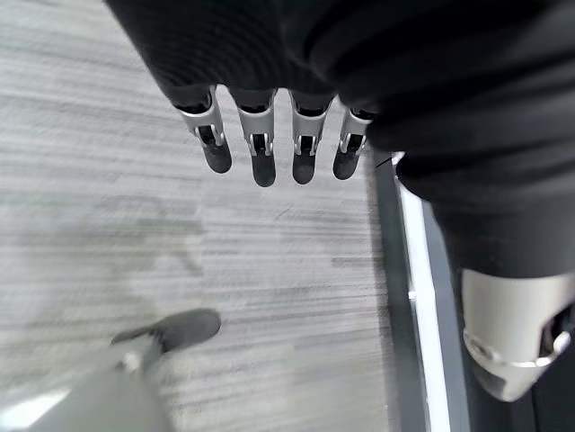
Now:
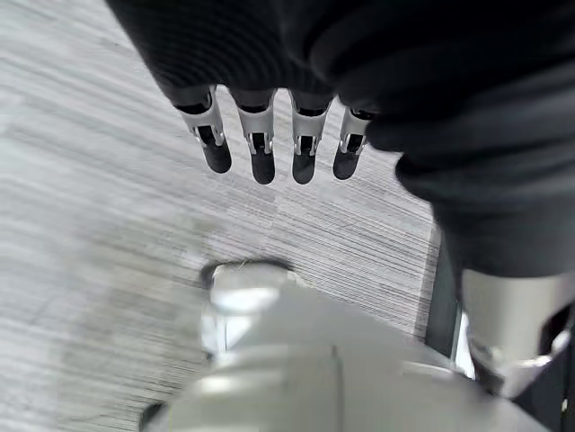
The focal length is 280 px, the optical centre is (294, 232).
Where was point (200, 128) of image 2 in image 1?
on the gripper
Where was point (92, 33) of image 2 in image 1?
out of view
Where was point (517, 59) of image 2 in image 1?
on the gripper
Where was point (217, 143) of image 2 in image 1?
on the gripper
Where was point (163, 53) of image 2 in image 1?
on the gripper
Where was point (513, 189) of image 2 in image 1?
on the gripper
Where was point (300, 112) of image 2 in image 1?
on the gripper
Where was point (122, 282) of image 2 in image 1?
[56, 384]
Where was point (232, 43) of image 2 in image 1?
on the gripper
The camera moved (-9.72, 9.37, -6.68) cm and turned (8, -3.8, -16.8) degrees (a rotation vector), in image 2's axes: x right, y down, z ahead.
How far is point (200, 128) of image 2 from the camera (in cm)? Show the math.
In image 1: it moves with the camera, so can't triangulate
Depth ≈ 13.5 cm
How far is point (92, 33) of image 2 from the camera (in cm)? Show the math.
In image 1: out of view, so can't triangulate
Depth ≈ 51.9 cm
